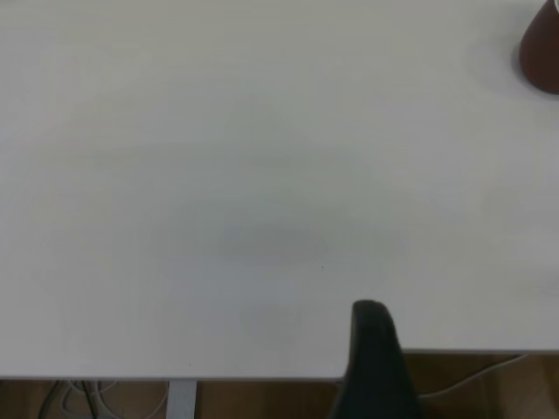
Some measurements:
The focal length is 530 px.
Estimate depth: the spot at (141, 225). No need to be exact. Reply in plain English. 20 inches, roughly.
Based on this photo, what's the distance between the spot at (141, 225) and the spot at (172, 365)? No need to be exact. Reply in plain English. About 5 inches, straight-line.
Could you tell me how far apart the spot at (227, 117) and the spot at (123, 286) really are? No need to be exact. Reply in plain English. Roughly 8 inches.
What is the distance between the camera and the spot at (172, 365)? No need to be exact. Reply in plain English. It's roughly 18 inches from the lens.
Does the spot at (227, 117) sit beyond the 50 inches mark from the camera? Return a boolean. false
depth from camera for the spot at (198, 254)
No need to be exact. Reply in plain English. It's about 19 inches away.
